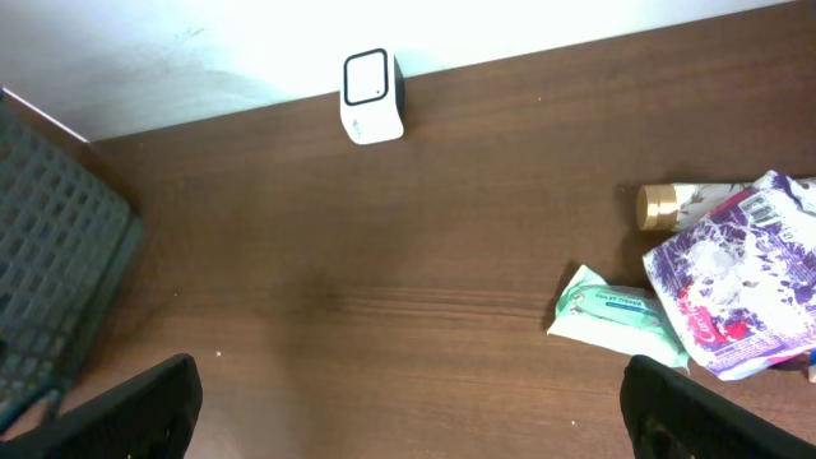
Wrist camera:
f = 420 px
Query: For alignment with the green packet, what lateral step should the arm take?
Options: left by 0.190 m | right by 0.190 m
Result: right by 0.190 m
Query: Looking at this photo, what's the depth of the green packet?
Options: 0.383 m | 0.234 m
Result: 0.383 m
